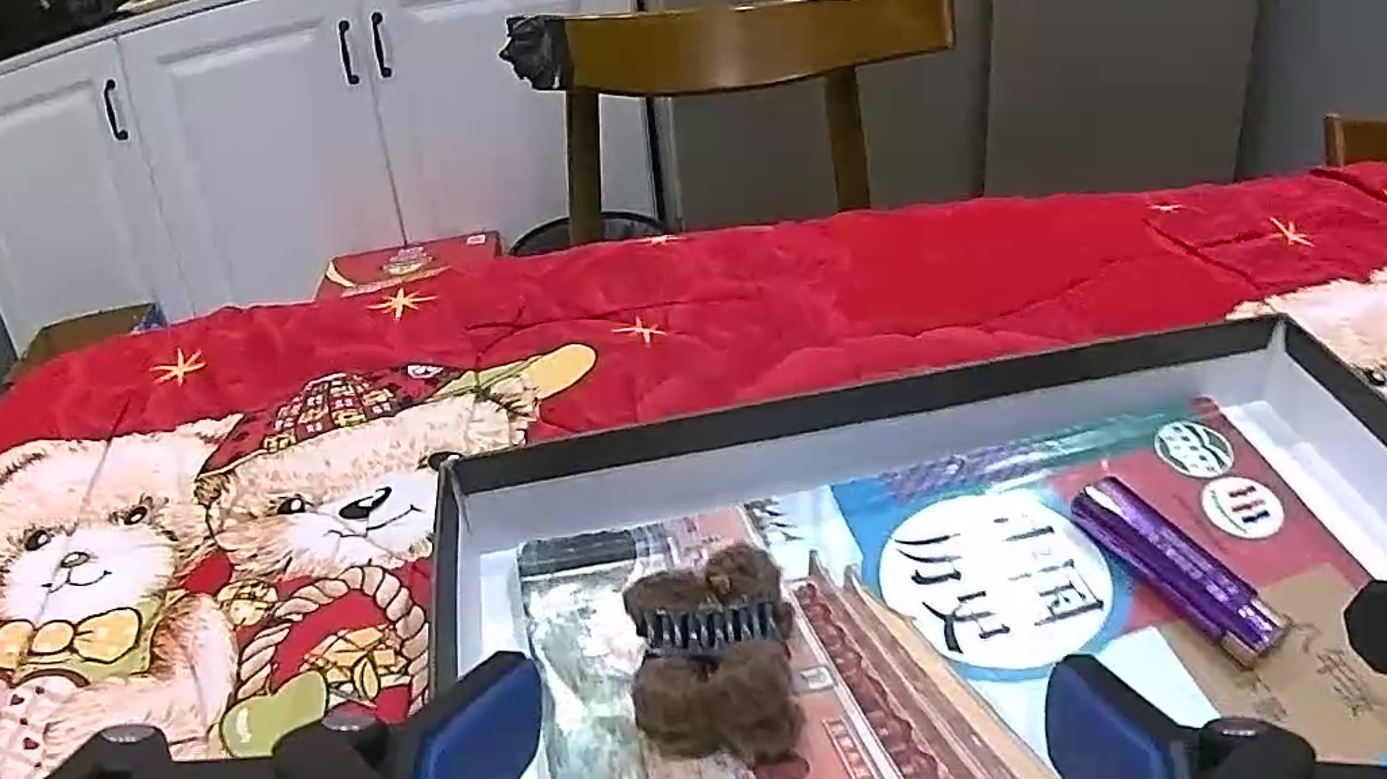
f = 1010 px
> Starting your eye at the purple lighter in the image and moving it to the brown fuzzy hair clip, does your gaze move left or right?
left
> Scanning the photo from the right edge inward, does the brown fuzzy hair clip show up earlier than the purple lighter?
no
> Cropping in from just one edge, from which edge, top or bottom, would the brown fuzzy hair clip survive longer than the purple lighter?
top
